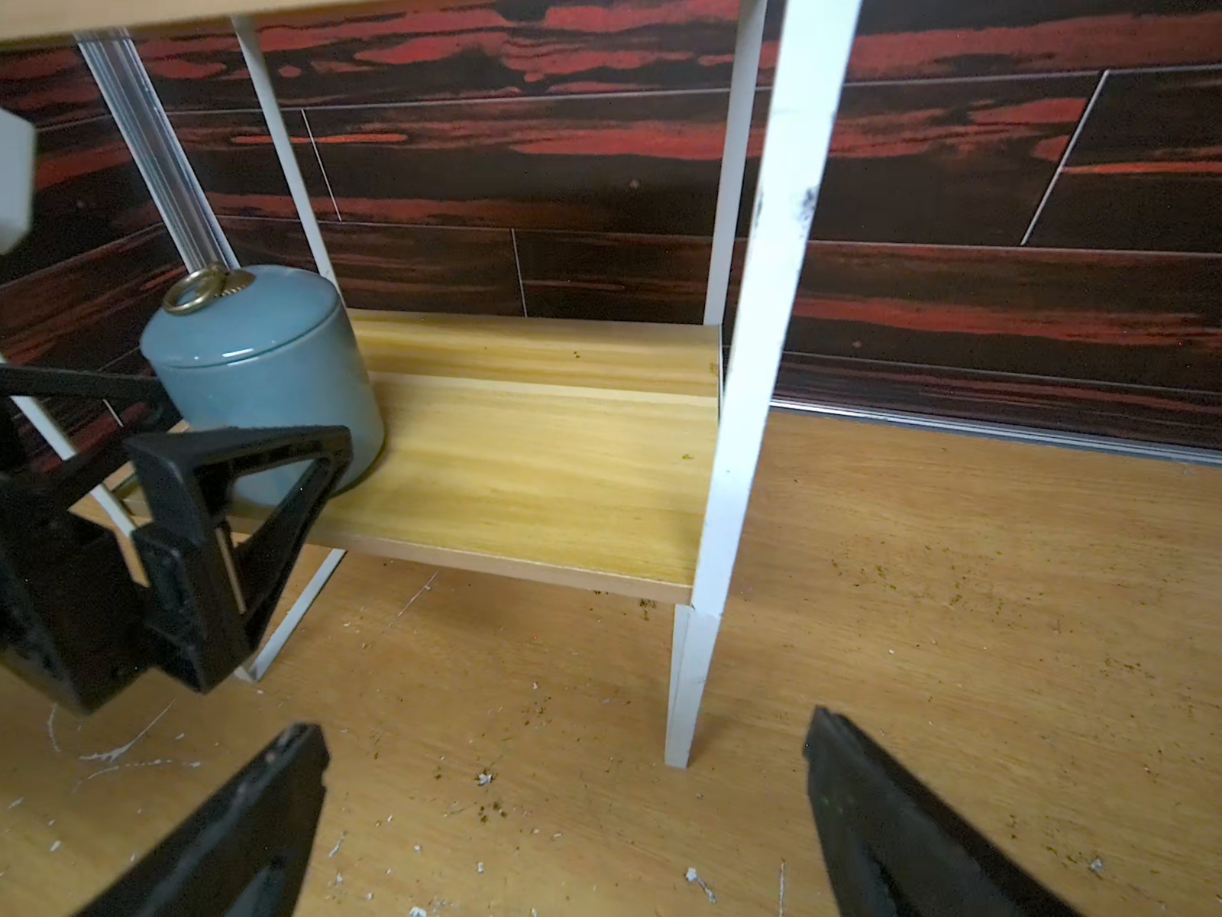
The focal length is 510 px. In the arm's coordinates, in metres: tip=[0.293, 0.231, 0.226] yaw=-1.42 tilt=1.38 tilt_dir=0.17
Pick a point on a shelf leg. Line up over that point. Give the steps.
Shelf leg: at (786, 215)
Spot straight below the gripper: below the picture
Error right in the picture ≈ 0.054 m
Error up in the picture ≈ 0.073 m
Picture right, in the arm's axes = (cos(yaw), sin(yaw)) = (cos(-1.42), sin(-1.42)) = (0.150, -0.989)
Picture up, in the arm's axes = (-sin(yaw), cos(yaw)) = (0.989, 0.150)
Move = error right × picture right + error up × picture up = 0.054 × (0.150, -0.989) + 0.073 × (0.989, 0.150) = (0.080, -0.042) m
New position = tip + move = (0.293, 0.231) + (0.080, -0.042) = (0.373, 0.189) m
Distance to move = √(0.080² + (-0.042)²) = 0.090 m
Lined up already (within 0.02 m)? 0.090 ≥ 0.02, so no
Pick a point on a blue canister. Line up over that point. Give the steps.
Blue canister: at (251, 351)
Spot straight below the gripper: below the picture
Error right in the picture ≈ -0.114 m
Error up in the picture ≈ 0.128 m
Picture right, in the arm's axes = (cos(yaw), sin(yaw)) = (cos(-1.42), sin(-1.42)) = (0.150, -0.989)
Picture up, in the arm's axes = (-sin(yaw), cos(yaw)) = (0.989, 0.150)
Move = error right × picture right + error up × picture up = -0.114 × (0.150, -0.989) + 0.128 × (0.989, 0.150) = (0.109, 0.132) m
New position = tip + move = (0.293, 0.231) + (0.109, 0.132) = (0.402, 0.363) m
Distance to move = √(0.109² + 0.132²) = 0.171 m
Lined up already (within 0.02 m)? 0.171 ≥ 0.02, so no
